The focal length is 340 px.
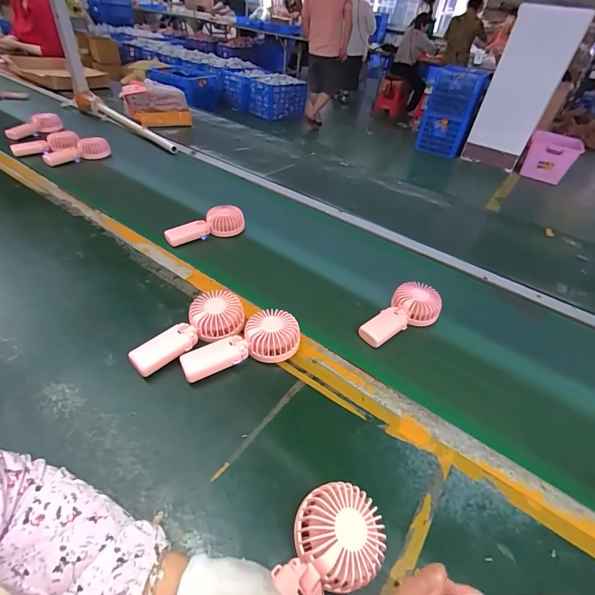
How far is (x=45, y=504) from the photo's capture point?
1.011 feet

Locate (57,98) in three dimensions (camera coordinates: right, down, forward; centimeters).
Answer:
(-95.6, -79.4, 133.0)

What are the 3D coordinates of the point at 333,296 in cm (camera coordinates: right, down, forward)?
(7.1, -0.4, 66.3)

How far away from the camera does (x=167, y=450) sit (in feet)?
1.390

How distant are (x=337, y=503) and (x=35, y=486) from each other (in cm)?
28.4

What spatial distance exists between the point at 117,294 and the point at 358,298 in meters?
0.448

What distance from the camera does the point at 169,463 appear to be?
41.3 cm

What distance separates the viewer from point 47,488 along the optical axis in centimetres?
31.9

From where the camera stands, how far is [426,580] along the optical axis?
17.9 cm

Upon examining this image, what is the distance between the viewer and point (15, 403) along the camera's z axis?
444 mm

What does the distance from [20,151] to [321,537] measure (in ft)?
3.988

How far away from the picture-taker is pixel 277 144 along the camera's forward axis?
50.42 inches

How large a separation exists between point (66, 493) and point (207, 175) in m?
0.903

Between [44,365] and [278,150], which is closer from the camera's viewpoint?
[44,365]

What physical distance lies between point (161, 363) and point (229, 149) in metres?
0.937

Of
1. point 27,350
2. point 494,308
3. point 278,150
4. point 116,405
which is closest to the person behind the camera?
point 116,405

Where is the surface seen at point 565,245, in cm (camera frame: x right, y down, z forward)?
(74.5, -14.7, 93.1)

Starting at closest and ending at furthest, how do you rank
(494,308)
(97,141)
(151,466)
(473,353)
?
(151,466) < (473,353) < (494,308) < (97,141)

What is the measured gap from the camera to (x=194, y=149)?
1135 millimetres

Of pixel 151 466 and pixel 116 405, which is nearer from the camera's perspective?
pixel 151 466

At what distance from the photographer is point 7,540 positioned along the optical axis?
287 millimetres

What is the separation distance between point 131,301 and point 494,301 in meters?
0.726

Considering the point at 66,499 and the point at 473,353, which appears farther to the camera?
the point at 473,353
